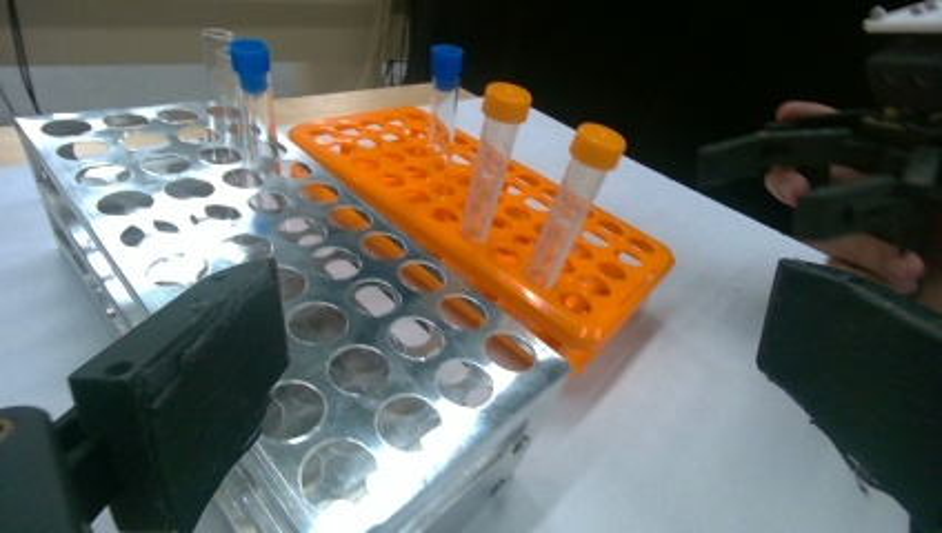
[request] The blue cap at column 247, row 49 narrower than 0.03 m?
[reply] Yes
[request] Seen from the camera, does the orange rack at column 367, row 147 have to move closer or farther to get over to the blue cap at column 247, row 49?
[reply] Closer
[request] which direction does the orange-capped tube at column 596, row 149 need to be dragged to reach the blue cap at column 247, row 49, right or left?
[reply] Left
